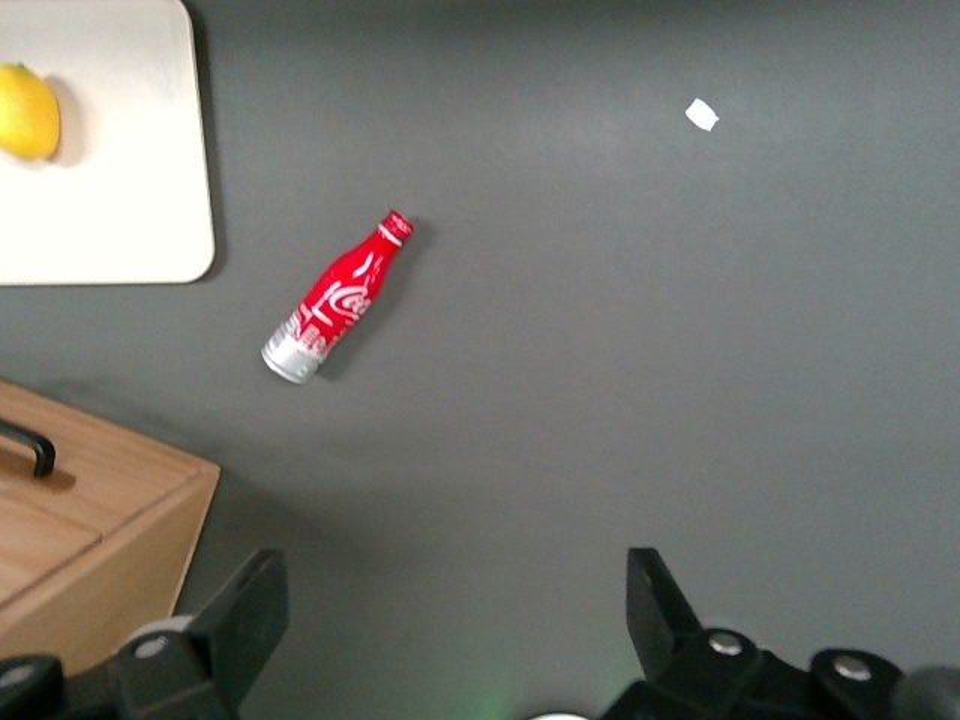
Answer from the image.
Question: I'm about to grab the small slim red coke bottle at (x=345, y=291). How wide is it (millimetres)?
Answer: 50 mm.

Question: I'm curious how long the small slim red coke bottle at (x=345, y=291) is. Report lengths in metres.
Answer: 0.19 m.

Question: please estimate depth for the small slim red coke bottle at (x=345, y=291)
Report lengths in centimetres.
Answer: 52 cm.

